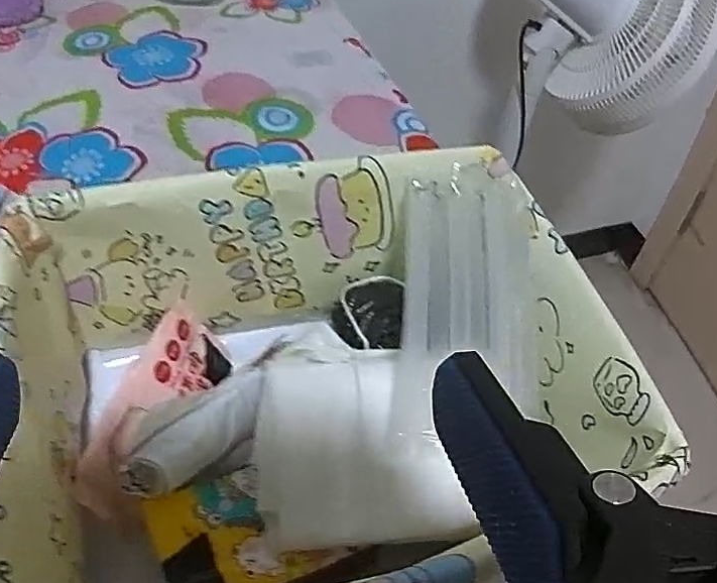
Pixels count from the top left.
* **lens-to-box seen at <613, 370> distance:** 7.7 inches.
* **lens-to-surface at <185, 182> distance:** 8.4 inches.
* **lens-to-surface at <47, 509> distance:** 6.3 inches.
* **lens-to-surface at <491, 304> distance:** 8.2 inches.
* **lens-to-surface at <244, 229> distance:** 9.2 inches.
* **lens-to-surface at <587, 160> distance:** 45.5 inches.
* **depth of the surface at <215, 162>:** 14.8 inches.
